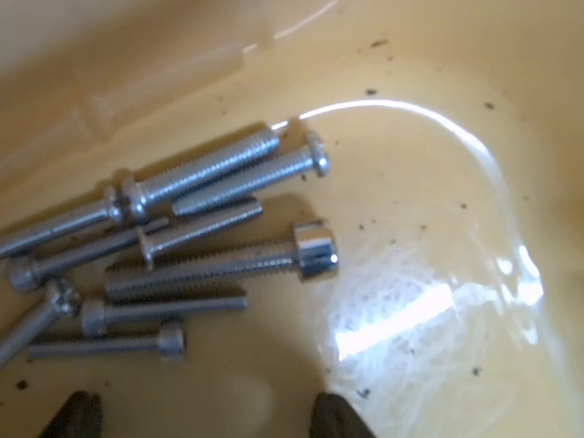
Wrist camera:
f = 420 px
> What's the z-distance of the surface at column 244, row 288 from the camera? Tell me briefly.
The surface at column 244, row 288 sits about 92 mm away.
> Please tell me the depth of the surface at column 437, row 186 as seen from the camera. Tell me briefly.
It's roughly 95 mm from the lens.
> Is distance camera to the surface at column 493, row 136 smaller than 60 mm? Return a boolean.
false
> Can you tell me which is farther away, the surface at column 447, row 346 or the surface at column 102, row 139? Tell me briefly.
The surface at column 447, row 346 is deeper.
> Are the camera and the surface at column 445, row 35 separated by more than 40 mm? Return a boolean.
true
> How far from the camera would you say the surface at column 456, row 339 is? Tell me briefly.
Around 103 mm.
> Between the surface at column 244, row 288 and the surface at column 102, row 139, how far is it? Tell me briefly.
approx 42 mm
